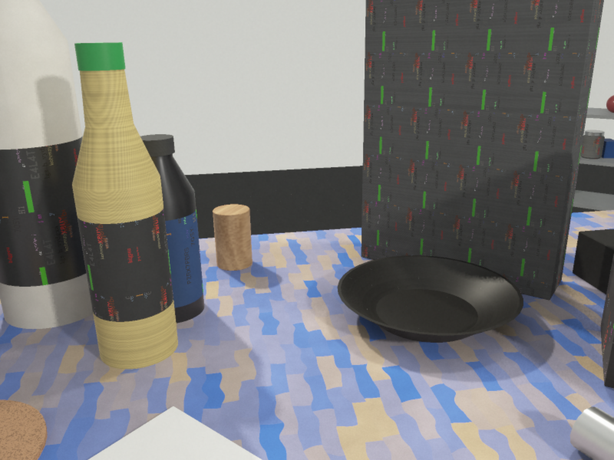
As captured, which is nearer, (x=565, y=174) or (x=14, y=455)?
(x=14, y=455)

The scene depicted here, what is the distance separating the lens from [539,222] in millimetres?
489

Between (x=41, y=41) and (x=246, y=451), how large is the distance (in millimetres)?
330

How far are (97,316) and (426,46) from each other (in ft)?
1.20

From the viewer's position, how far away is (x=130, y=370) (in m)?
0.41

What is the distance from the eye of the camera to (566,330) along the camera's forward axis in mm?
454

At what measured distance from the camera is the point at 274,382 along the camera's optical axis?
0.39 meters

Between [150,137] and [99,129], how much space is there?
0.08 m

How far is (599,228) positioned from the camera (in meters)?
0.69

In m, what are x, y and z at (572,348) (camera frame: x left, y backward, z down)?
(-0.207, -0.427, 0.092)

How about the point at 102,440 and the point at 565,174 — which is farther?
the point at 565,174

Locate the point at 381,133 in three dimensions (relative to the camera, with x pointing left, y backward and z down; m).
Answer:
(-0.075, -0.553, -0.098)

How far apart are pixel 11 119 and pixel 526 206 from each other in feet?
1.41

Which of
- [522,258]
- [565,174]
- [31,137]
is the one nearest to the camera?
[31,137]

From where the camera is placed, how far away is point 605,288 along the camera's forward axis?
1.683 ft

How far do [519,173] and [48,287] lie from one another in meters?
0.42

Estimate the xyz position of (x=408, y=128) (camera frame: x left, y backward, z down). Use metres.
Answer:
(-0.099, -0.534, -0.099)

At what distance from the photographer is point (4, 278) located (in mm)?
459

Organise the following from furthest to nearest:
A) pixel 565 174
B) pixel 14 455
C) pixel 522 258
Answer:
pixel 522 258
pixel 565 174
pixel 14 455

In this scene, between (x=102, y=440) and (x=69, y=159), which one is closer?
(x=102, y=440)

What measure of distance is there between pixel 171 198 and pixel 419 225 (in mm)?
253

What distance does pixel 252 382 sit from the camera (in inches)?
15.42

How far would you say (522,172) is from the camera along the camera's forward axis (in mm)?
485
